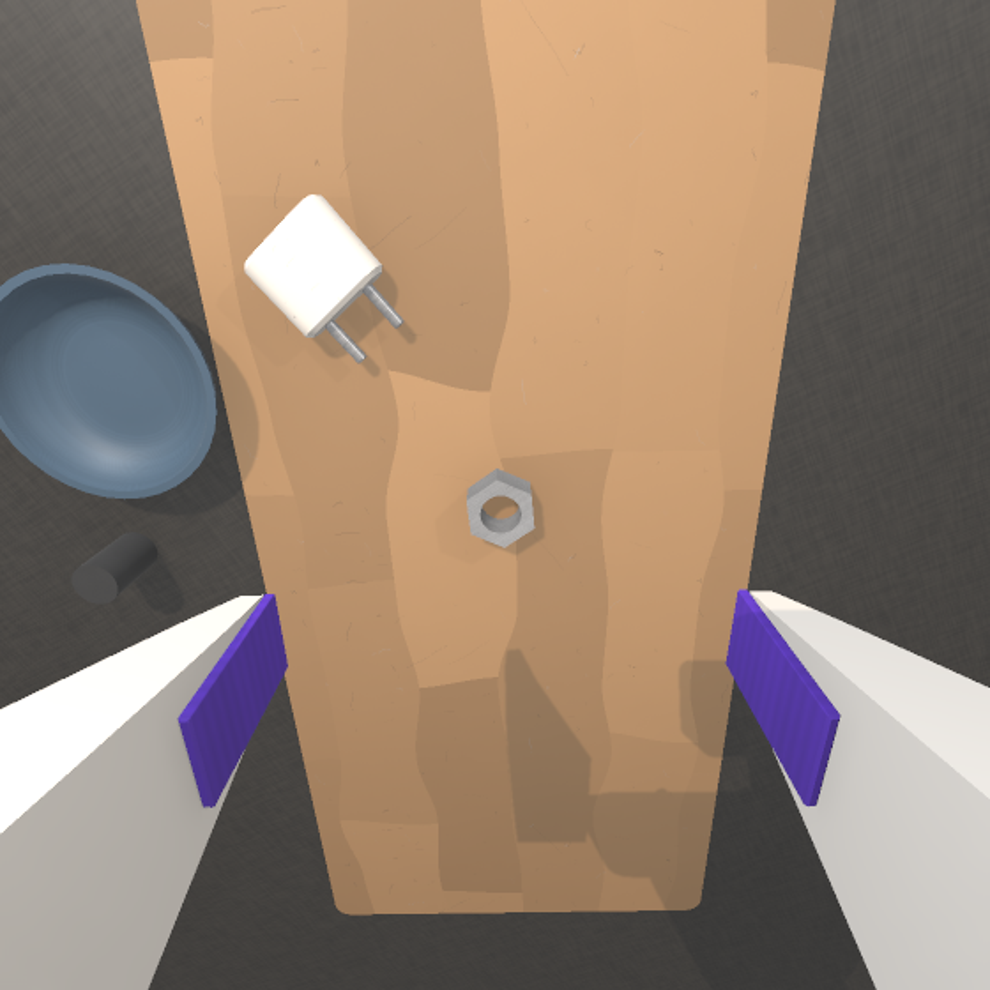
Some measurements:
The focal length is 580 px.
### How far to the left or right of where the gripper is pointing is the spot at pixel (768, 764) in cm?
13.8 centimetres right

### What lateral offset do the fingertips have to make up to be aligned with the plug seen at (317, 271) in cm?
6.2 centimetres left

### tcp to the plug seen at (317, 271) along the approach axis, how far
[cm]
roughly 11.4 centimetres

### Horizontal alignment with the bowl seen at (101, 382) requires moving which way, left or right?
left

